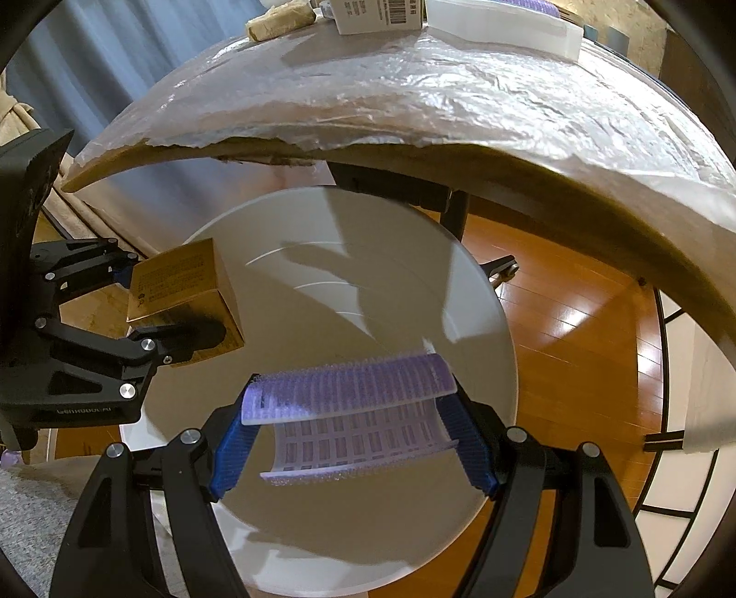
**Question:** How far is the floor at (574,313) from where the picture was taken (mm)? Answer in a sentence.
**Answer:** The camera is separated from the floor at (574,313) by 784 millimeters.

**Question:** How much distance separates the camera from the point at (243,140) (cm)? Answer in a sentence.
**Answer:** In camera coordinates, the point at (243,140) has a depth of 6.4 centimeters.

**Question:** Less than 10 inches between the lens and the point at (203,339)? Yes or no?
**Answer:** yes

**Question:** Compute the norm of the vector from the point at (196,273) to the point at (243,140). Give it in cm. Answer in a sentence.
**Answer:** The direct distance between the point at (196,273) and the point at (243,140) works out to 8.1 centimeters.

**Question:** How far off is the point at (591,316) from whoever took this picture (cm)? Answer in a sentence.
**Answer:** Measured from the camera, the point at (591,316) is 76.3 centimeters away.

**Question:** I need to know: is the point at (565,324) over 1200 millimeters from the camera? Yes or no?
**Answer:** no

